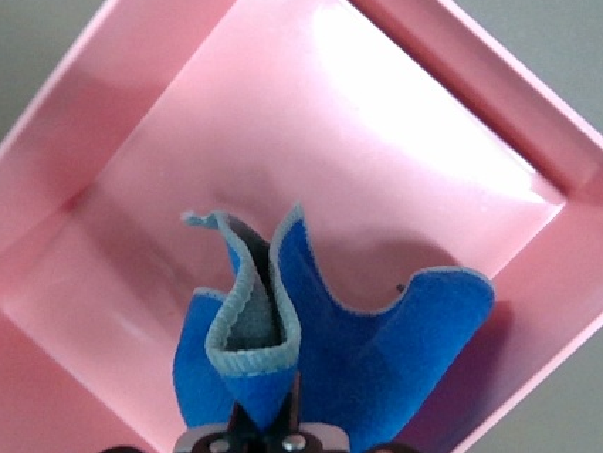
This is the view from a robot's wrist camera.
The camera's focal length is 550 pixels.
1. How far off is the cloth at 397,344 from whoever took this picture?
201 millimetres
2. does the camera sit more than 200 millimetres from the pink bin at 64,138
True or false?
True
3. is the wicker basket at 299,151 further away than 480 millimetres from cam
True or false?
No wicker basket in this image
